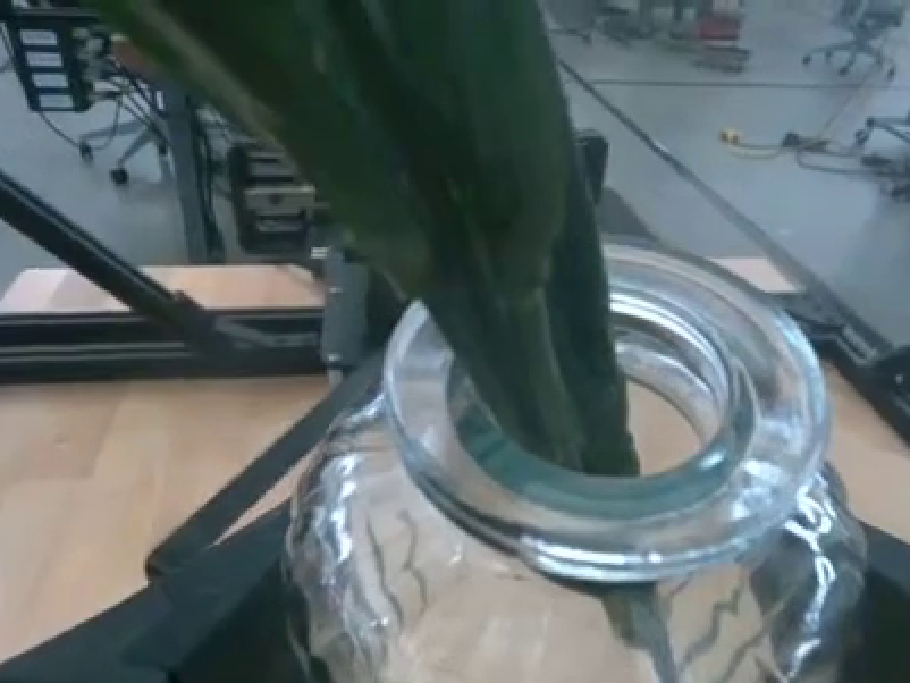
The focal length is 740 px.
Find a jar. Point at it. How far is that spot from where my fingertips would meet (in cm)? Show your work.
Where the fingertips would meet: at (543, 531), depth ≈ 10.9 cm
Jar: at (568, 627), depth ≈ 7.2 cm
Ahead = object depth − fingertip depth = 7.2 − 10.9 = -3.7 cm
Right of the fingertips ≈ -0.1 cm
Down from the fingertips ≈ 0.3 cm
Straight-line distance = √(ahead² + right² + down²) = √((-3.7)² + (-0.1)² + 0.3²) = 3.7 cm
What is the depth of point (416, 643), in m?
0.074
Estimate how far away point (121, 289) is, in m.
0.511
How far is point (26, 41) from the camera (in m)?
1.505
